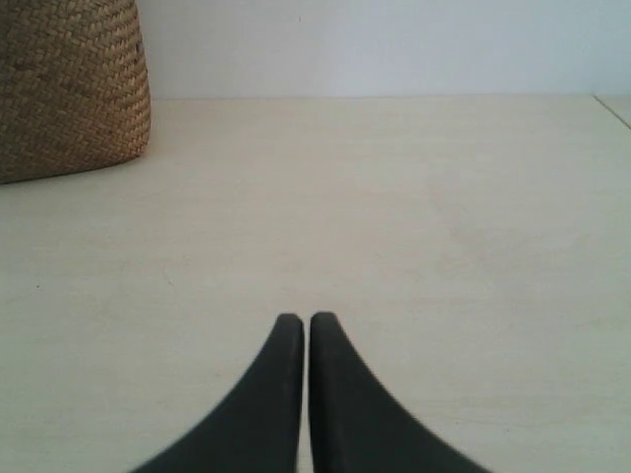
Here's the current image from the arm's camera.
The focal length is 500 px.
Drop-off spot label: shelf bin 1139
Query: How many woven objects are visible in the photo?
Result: There is one woven object visible.
Query: Depth order question: does the spot at pixel (x=33, y=361) come after the spot at pixel (x=457, y=213) going away from the camera? Yes or no?
Result: no
Query: how far away is the spot at pixel (x=218, y=176) from the basket near (x=64, y=82)
Use a full sentence.
Result: The 3D distance between the basket near (x=64, y=82) and the spot at pixel (x=218, y=176) comes to 6.2 inches.
Query: camera to the basket near (x=64, y=82) distance pls
Use a full sentence.
Result: The basket near (x=64, y=82) has a depth from the camera of 17.4 inches.
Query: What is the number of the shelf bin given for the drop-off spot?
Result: The shelf bin number is 1139.
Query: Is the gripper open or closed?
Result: The gripper looks closed, with its two fingers almost touching at the tips.
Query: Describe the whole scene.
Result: A pale, light wood-toned surface fills most of the view, with a plain light wall behind it. A brown woven object is partly visible in the upper left corner, and two dark gripper fingers reach in from the bottom. The rest of the surface is largely empty.
